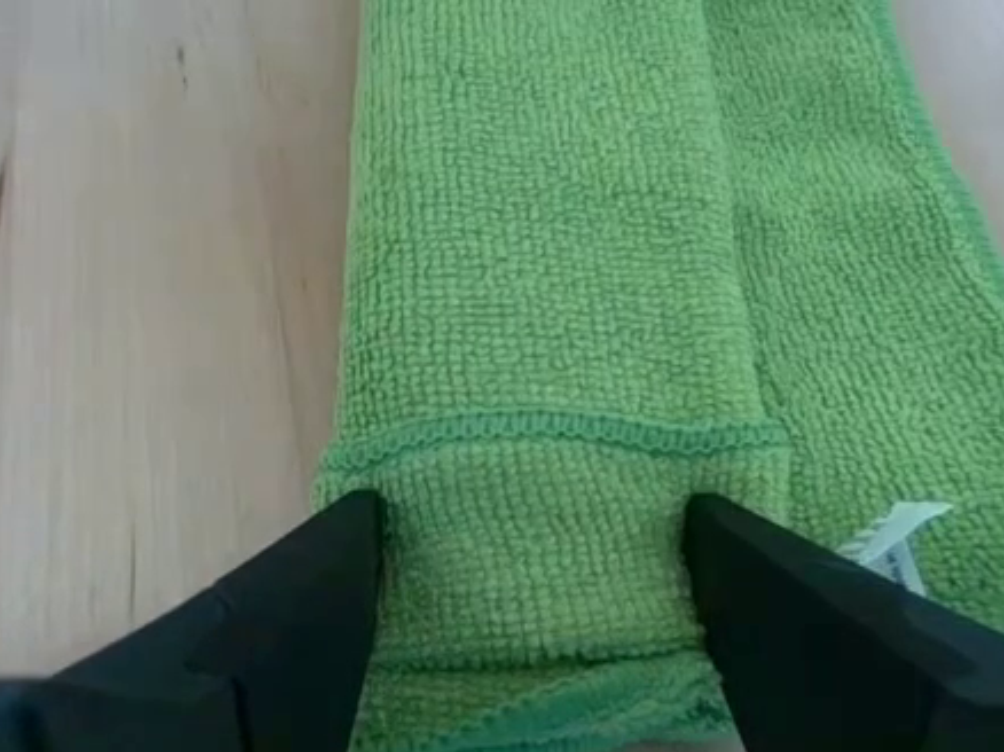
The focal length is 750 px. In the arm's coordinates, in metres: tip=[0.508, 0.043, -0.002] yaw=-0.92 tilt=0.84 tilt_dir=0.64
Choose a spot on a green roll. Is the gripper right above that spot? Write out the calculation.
Green roll: at (530, 517)
Going straight down, the gripper lands at: (545, 538)
Error right in the picture ≈ -0.002 m
Error up in the picture ≈ 0.002 m
Picture right, in the arm's axes = (cos(yaw), sin(yaw)) = (cos(-0.92), sin(-0.92)) = (0.606, -0.796)
Picture up, in the arm's axes = (-sin(yaw), cos(yaw)) = (0.796, 0.606)
Move = error right × picture right + error up × picture up = -0.002 × (0.606, -0.796) + 0.002 × (0.796, 0.606) = (0.000, 0.003) m
Target = tip + move = (0.508, 0.043) + (0.000, 0.003) = (0.508, 0.046) m
Length of the move = √(0.000² + 0.003²) = 0.003 m
Lined up (within 0.02 m)? 0.003 < 0.02, so yes
